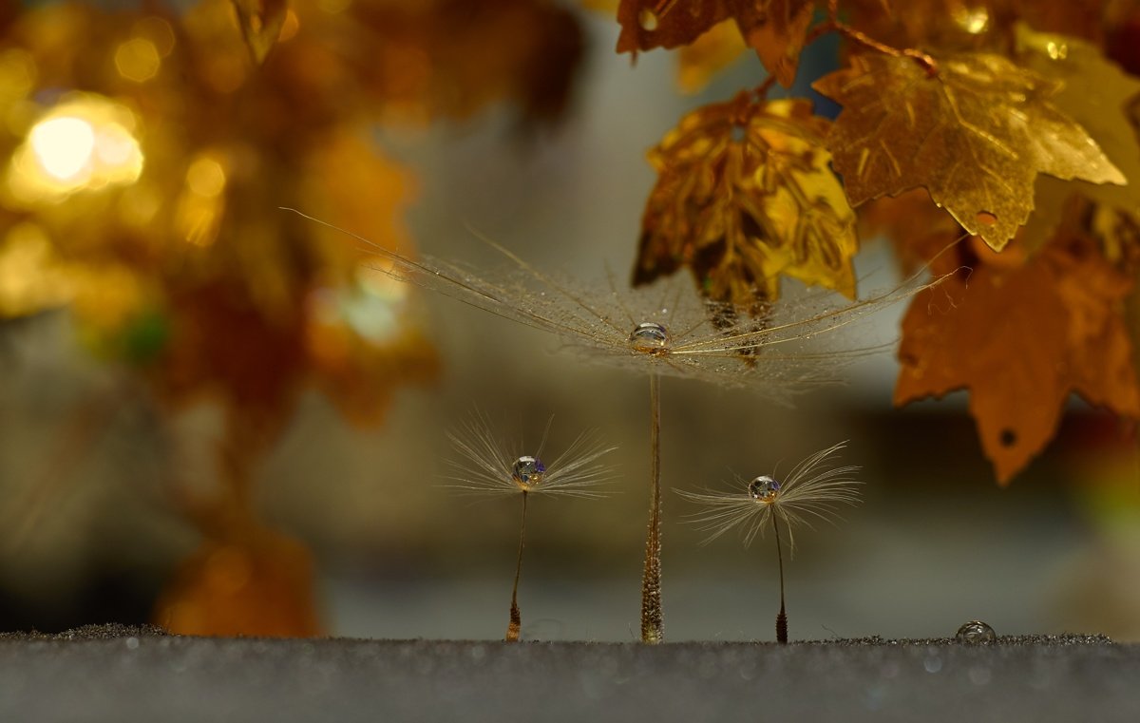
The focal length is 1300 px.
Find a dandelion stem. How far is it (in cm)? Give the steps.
Location: (654, 523)
Opposite edges: (651, 642), (655, 375)
Apparent size = √((655 - 651)² + (642 - 375)²) = 267 px
Real size ≈ 1.8 cm
Distance from the camera = focal length × real size / apparent size = 1300 × 1.8 / 267 = 8.8 cm
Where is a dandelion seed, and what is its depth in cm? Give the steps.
Location: (659, 346)
Opposite edges: (285, 209), (832, 382)
Apparent size = √((832 - 285)² + (382 - 209)²) = 574 px
Real size ≈ 4.0 cm
Distance from the camera = focal length × real size / apparent size = 1300 × 4.0 / 574 = 9.1 cm
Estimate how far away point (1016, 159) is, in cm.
9.0
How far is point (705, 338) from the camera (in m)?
0.09
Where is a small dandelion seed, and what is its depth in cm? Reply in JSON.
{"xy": [524, 478], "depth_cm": 8.8}
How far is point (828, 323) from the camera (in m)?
0.09
